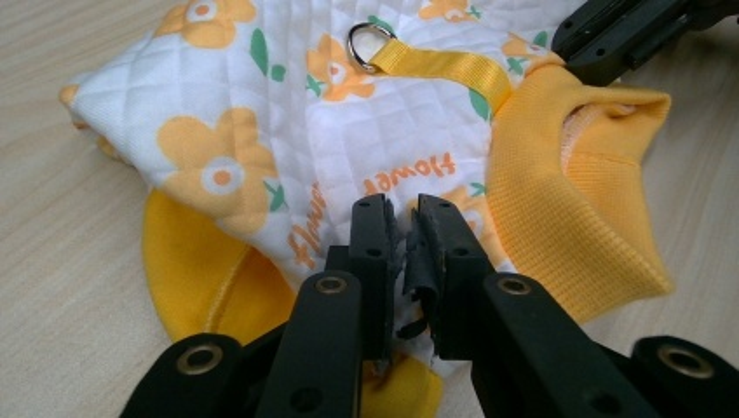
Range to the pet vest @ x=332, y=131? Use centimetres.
11
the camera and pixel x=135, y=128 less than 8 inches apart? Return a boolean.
True
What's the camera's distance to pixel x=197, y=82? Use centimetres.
8
